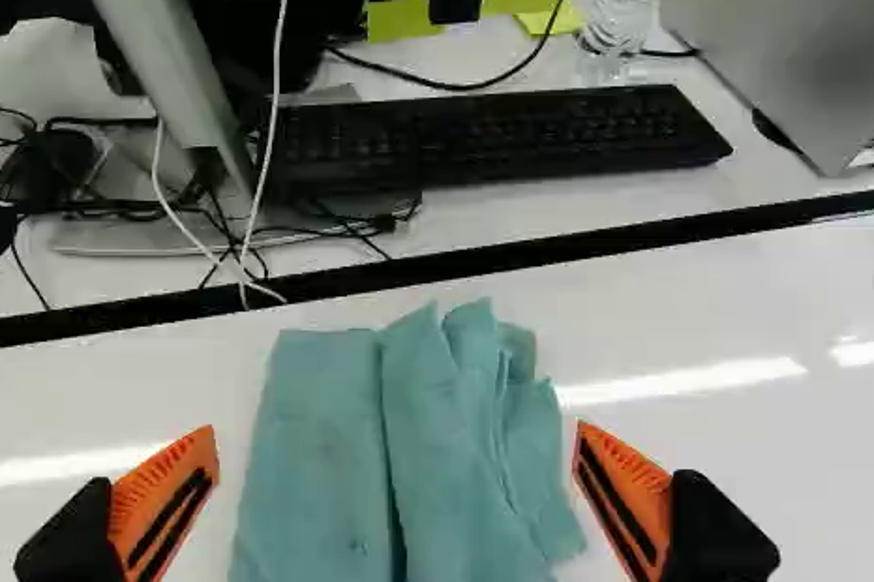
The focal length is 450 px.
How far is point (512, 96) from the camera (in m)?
0.449
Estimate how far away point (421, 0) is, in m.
0.371
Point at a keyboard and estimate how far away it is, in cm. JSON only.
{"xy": [437, 141], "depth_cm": 41.2}
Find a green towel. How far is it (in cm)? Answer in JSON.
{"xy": [407, 520], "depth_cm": 26.3}
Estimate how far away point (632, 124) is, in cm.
42.3
